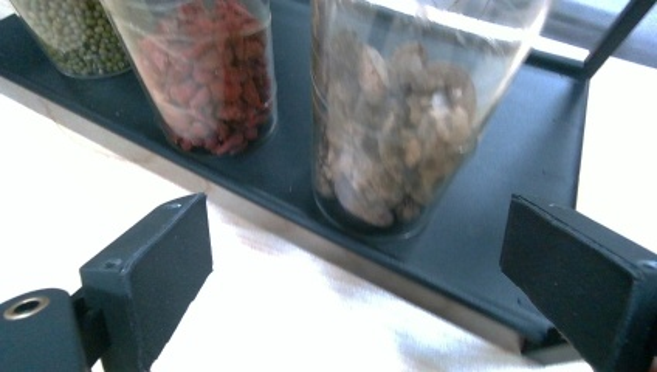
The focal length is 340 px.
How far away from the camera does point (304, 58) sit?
0.769ft

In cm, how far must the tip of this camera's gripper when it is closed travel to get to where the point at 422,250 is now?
5.9

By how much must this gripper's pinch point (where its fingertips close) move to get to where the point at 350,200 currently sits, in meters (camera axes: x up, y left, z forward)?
(0.000, -0.001, 0.030)

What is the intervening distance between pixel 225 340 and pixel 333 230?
0.215 feet

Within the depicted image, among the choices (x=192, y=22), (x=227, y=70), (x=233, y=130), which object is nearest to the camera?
(x=192, y=22)

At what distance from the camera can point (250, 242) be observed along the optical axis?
16.6cm

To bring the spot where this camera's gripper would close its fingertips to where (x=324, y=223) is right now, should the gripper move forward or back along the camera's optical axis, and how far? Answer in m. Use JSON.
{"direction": "forward", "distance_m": 0.045}

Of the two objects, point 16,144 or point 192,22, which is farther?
point 16,144

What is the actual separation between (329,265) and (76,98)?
0.595ft

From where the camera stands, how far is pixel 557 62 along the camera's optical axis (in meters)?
0.23

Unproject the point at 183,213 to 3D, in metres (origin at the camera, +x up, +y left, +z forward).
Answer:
(-0.006, 0.034, 0.079)

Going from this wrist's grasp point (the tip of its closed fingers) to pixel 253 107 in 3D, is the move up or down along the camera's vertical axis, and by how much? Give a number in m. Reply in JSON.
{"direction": "up", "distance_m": 0.045}

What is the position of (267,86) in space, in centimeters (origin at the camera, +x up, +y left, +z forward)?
(5.0, 3.1, 17.0)

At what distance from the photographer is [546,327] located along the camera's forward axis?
5.27 inches

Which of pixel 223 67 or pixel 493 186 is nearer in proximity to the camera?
pixel 223 67

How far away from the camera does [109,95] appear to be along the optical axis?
0.669ft

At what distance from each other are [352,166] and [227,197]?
82 millimetres

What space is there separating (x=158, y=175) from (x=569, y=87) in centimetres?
26.6

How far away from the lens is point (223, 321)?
0.14 meters

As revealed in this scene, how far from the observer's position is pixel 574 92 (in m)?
0.22

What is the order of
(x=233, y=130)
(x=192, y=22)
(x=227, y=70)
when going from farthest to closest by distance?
(x=233, y=130) → (x=227, y=70) → (x=192, y=22)

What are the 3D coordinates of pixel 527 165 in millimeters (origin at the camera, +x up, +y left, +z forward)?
(11, -112, 187)

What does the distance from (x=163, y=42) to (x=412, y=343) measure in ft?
0.52

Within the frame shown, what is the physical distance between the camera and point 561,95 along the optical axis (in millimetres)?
221

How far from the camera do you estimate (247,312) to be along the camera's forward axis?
0.15 m

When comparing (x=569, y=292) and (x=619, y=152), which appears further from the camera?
(x=619, y=152)

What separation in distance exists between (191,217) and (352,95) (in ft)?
0.20
